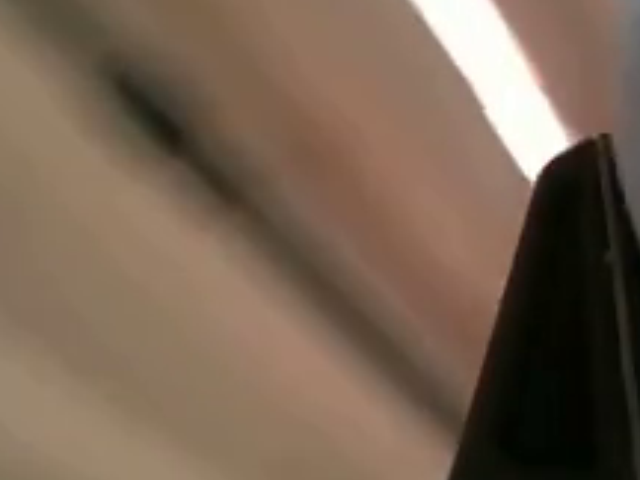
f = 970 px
Guess how far the point at 81,277 is from the lens. Report lengths in centimetres. Roughly is fine. Just the number. 75
Between the point at 179,16 and the point at 448,19, how far is it, in centimetres? Roughly is fine. Just the number. 17
Depth reading at the point at 297,327, in centimetres? Roughly is fine. Just the number. 88
In this picture, how far from the camera is the point at 422,57, in centimetres? Roughly is fine. Just the number. 69
The point at 202,37 is how far from the camera, in centimetres? Roughly is fine. Just the number. 66
is the point at 448,19 nearer to camera compared to the point at 377,149 Yes.
Depth to the point at 179,16, please. Report lengths in centimetres. Roughly is fine. Just the number. 65
Report the point-to-point distance between the point at 422,57 and the point at 297,327. Report lengths in centimetres. Roughly is fine. Just the number. 29
